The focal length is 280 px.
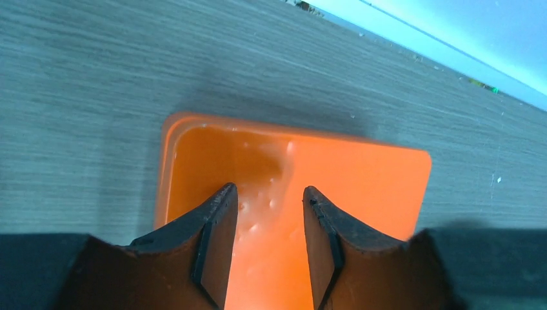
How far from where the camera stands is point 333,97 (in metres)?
0.248

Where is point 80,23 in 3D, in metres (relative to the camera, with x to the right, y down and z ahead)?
(-0.115, -0.080, 0.165)

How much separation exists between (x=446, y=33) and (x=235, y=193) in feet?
0.913

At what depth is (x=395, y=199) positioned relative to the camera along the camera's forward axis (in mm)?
207

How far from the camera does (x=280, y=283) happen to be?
179 mm

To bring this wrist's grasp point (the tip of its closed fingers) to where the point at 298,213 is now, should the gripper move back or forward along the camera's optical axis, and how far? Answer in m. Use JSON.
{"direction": "forward", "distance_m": 0.024}

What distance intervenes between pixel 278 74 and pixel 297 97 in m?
0.025

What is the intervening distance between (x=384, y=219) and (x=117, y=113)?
202 millimetres

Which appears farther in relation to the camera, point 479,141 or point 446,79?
point 479,141

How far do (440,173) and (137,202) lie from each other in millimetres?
326

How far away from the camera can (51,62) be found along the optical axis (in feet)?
0.536

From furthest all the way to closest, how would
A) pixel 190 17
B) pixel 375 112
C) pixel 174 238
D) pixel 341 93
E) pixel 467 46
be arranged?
pixel 467 46
pixel 375 112
pixel 341 93
pixel 190 17
pixel 174 238

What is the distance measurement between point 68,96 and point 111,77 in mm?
28

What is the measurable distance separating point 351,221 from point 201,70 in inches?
6.11

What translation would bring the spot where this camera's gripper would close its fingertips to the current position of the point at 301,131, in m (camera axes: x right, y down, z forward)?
(0.020, -0.033, 0.023)

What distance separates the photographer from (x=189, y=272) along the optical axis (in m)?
0.069

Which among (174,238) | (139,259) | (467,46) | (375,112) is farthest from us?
(467,46)

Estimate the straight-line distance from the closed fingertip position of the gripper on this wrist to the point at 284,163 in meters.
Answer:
0.021

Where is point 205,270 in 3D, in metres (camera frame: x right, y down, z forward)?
(-0.020, 0.033, 0.081)

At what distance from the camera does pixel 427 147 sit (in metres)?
0.311

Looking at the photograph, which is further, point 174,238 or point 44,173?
point 44,173

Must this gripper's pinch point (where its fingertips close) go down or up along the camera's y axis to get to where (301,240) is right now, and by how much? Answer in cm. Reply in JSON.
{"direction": "down", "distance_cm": 3.6}

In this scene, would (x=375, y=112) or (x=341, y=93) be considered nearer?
(x=341, y=93)

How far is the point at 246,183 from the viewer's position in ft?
0.509

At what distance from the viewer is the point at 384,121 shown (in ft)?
0.911

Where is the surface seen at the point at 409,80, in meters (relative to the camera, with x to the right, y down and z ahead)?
(0.137, -0.077, 0.279)

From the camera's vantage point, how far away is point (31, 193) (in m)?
0.173
